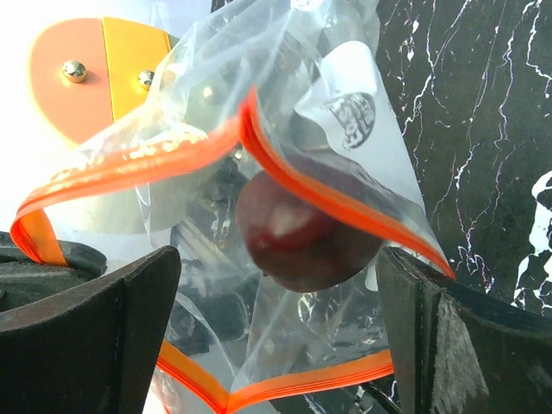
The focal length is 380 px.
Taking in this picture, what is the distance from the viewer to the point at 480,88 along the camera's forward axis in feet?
0.807

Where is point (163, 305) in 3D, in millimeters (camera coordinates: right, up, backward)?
(-39, -34, -132)

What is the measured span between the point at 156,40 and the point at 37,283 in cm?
42.7

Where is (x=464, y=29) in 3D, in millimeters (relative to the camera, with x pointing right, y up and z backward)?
(133, 125, -256)

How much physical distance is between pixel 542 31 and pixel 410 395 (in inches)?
9.00

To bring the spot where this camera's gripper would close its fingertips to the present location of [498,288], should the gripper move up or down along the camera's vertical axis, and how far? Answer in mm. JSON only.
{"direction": "down", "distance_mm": 35}

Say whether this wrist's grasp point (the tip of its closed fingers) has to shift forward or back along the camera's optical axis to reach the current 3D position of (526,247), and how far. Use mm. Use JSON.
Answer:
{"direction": "forward", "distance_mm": 72}

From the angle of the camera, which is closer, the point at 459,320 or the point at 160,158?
the point at 459,320

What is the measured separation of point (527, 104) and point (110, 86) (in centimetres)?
39.7

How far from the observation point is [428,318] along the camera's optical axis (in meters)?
0.093

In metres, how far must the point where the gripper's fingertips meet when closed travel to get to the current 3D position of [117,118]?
0.327

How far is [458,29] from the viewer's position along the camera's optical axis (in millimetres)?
260

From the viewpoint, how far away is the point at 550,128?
21.0 centimetres

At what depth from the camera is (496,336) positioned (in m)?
0.061

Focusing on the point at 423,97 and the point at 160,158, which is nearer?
the point at 160,158

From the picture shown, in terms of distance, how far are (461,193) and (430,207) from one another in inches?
1.07

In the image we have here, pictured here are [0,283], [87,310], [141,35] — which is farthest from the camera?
[141,35]

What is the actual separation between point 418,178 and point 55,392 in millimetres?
271

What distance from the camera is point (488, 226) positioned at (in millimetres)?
241

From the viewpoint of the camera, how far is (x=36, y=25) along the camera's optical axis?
552 millimetres

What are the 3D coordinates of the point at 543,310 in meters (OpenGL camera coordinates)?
(0.161, -0.062, -0.213)

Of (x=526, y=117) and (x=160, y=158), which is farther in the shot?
(x=526, y=117)

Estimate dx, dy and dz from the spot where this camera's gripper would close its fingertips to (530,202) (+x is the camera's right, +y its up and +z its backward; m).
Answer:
(0.155, 0.022, -0.070)

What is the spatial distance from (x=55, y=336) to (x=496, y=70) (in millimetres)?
274

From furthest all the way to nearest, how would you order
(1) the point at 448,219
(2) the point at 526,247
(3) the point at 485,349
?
1. (1) the point at 448,219
2. (2) the point at 526,247
3. (3) the point at 485,349

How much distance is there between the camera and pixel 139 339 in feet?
0.365

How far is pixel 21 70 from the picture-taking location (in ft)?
1.290
